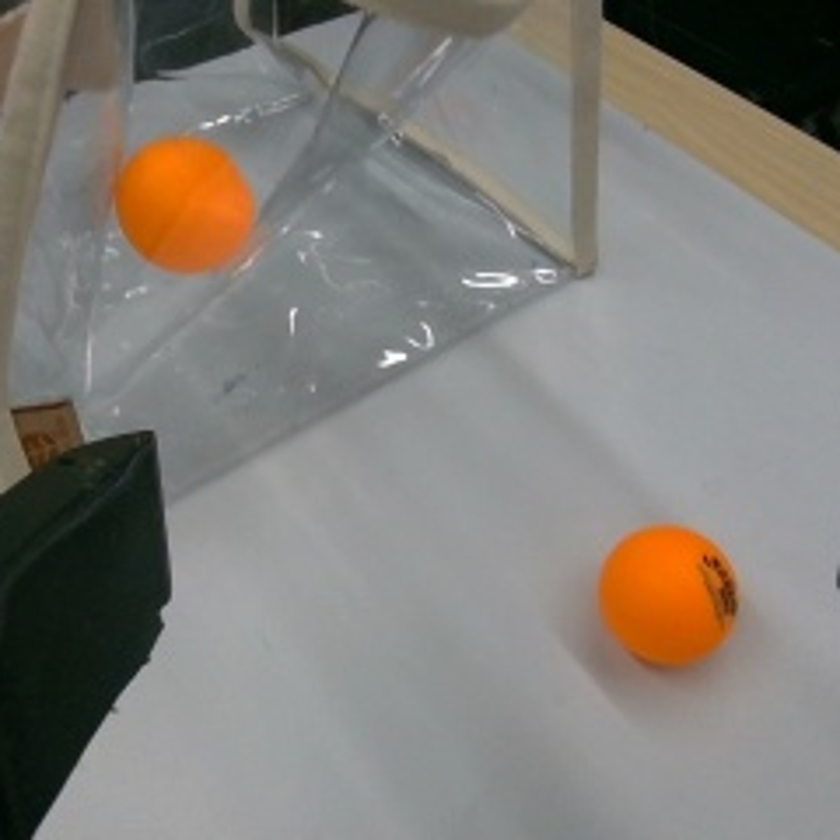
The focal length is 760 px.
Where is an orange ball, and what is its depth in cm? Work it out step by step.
Location: (187, 201)
Endpoints: (117, 204), (253, 204)
Apparent size = 253 − 117 = 136 px
Real size ≈ 3.8 cm
Depth = focal length × real size ÷ apparent size = 760 × 3.8 ÷ 136 = 21.2 cm
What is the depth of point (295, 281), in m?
0.335
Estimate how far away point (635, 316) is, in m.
0.321
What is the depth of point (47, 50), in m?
0.167
